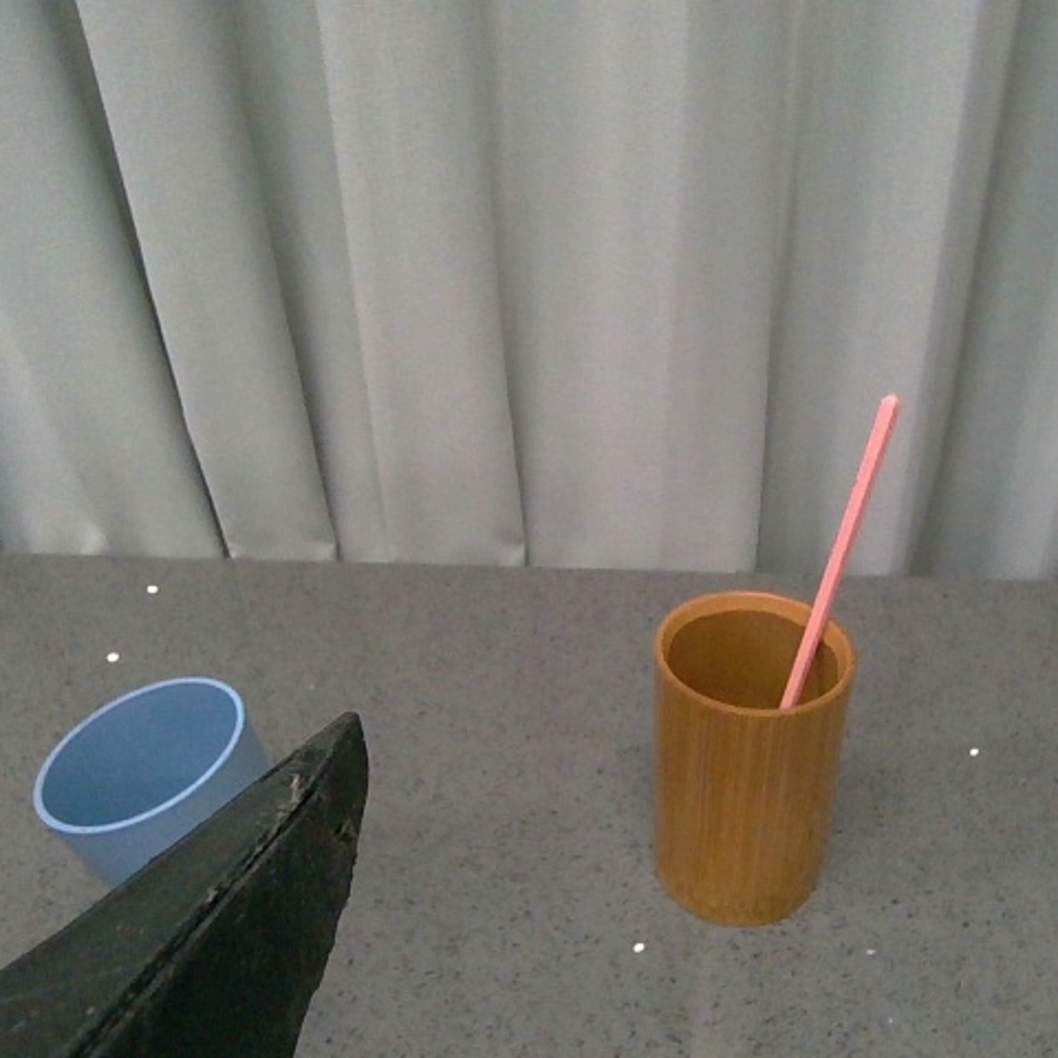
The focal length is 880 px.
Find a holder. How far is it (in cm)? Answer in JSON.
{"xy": [752, 761], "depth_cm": 34.3}
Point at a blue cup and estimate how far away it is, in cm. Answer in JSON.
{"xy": [142, 768], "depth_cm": 37.8}
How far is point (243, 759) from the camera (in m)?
0.350
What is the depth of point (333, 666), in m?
0.552
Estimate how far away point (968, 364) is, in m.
0.622
